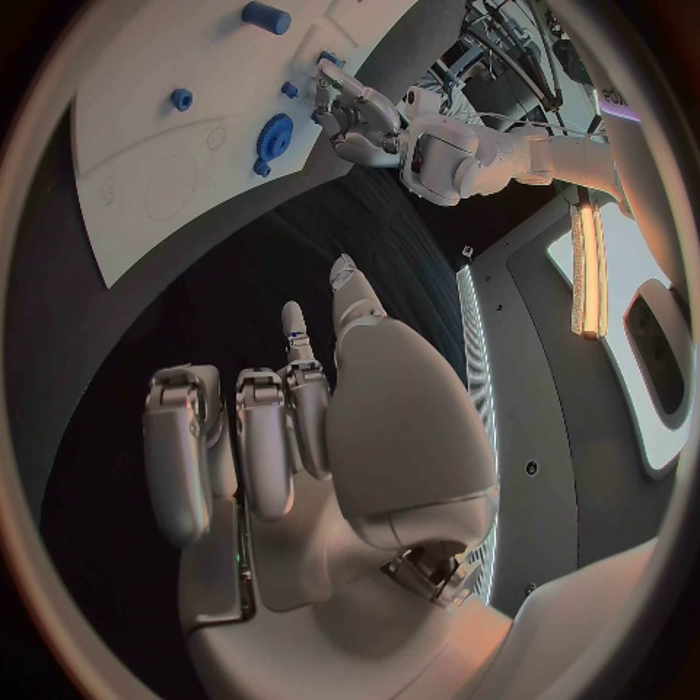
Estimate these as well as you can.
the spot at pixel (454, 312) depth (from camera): 6.8 feet
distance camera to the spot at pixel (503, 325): 5.1 feet
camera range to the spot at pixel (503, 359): 4.6 feet
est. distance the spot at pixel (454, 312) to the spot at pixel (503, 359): 2.7 feet
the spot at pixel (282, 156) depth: 0.9 feet
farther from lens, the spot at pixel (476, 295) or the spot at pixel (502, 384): The spot at pixel (476, 295)
